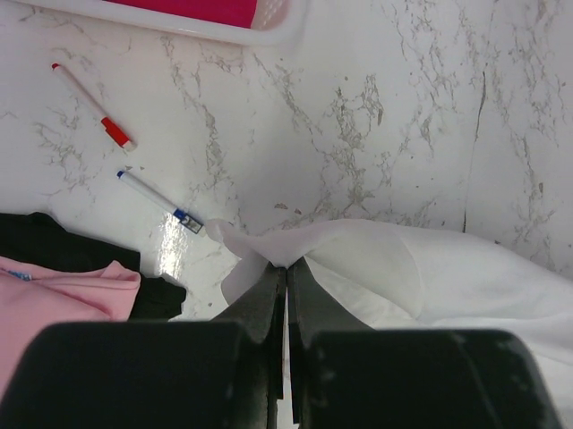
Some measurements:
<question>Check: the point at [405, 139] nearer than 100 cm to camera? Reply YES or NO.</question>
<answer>YES</answer>
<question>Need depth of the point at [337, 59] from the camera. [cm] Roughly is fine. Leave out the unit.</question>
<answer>41</answer>
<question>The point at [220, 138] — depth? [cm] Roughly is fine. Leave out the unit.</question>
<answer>39</answer>
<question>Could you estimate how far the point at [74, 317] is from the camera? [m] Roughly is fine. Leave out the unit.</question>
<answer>0.33</answer>
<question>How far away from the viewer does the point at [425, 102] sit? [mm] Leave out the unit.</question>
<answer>435</answer>
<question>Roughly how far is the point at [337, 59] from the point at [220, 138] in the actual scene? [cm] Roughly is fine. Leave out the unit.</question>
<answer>17</answer>
